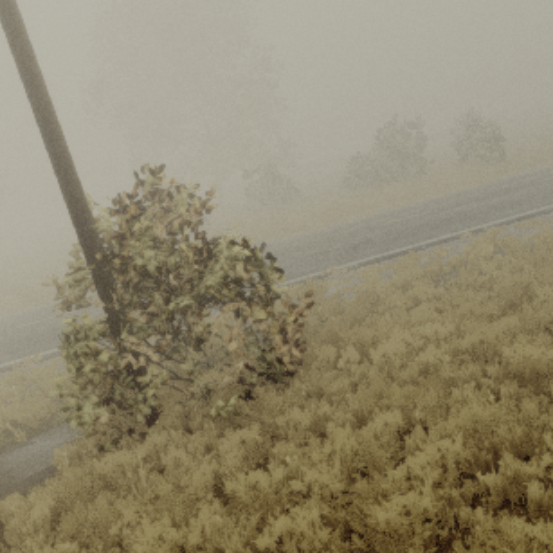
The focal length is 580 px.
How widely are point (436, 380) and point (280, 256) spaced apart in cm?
1118

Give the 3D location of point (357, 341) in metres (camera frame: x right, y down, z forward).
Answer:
(1.39, 1.08, 9.47)

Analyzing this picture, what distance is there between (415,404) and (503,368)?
1.28 meters

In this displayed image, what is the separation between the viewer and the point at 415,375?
25.8ft

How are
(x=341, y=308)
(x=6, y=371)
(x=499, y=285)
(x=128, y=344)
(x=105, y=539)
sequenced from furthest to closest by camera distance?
1. (x=6, y=371)
2. (x=341, y=308)
3. (x=499, y=285)
4. (x=128, y=344)
5. (x=105, y=539)

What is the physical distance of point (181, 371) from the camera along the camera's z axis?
32.6 feet

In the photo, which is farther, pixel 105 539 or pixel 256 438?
pixel 256 438

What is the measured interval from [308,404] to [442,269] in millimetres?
6092

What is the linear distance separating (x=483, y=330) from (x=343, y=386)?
213cm

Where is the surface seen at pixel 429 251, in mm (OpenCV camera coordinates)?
(4095, -654, 14880)

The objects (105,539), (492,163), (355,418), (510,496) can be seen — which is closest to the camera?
(510,496)

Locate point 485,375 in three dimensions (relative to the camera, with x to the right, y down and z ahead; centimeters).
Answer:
(298, 141, 788)

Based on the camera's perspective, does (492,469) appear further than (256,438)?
No

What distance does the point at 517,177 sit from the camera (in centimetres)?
2180

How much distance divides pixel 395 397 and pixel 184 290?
10.9 ft

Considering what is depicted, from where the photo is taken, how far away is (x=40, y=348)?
1487 centimetres

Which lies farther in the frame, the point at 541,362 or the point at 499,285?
the point at 499,285

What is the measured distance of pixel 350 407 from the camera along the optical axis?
7569mm

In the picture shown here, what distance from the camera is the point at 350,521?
17.4ft

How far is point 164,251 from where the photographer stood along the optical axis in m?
8.37

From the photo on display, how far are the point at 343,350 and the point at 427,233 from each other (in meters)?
8.22
